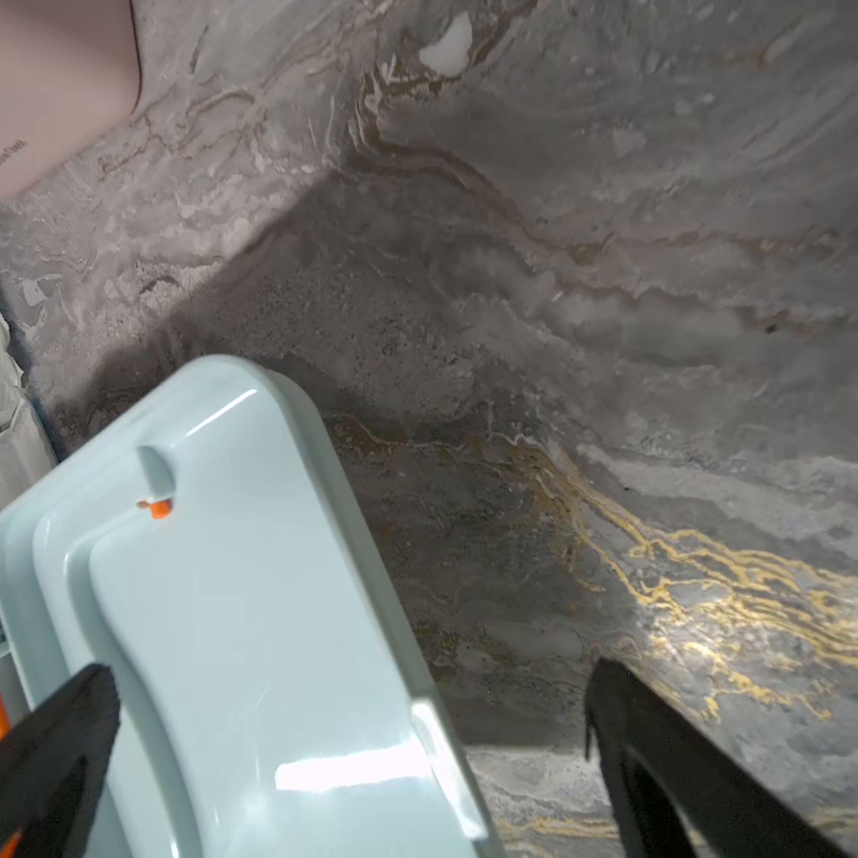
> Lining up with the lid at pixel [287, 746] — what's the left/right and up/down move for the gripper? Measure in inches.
left: 0.9 in, down: 2.8 in
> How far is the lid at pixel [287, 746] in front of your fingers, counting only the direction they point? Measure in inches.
about 1.3 in
